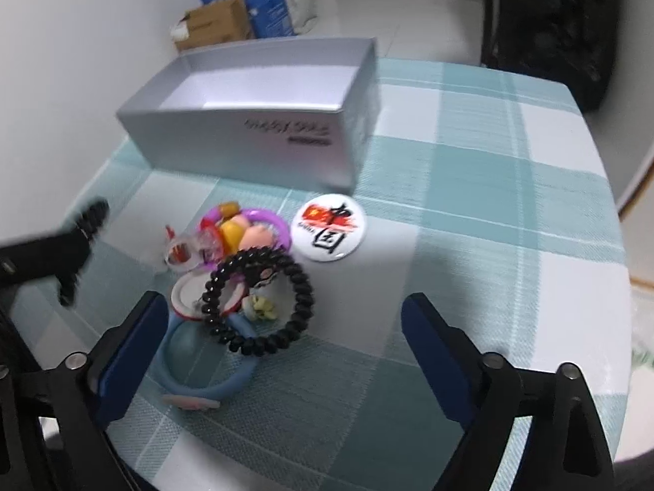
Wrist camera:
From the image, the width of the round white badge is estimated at 0.04 meters.
